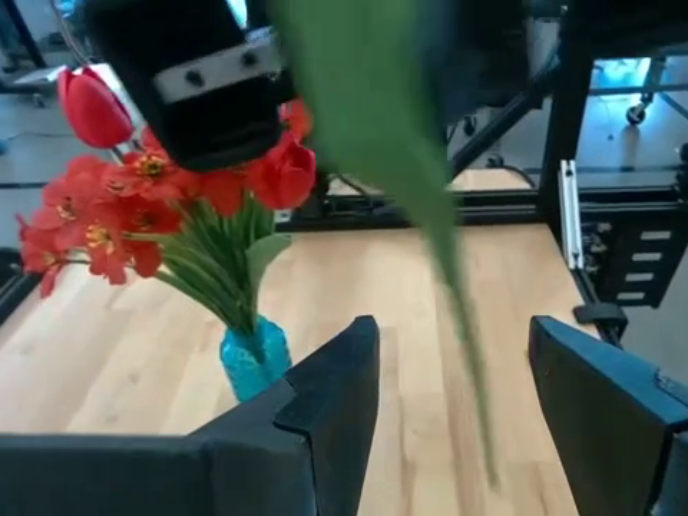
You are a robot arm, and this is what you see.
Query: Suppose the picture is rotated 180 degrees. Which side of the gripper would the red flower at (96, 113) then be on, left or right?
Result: right
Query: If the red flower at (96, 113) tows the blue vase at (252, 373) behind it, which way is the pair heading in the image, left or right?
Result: left
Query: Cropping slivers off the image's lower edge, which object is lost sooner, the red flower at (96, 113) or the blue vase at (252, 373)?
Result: the blue vase
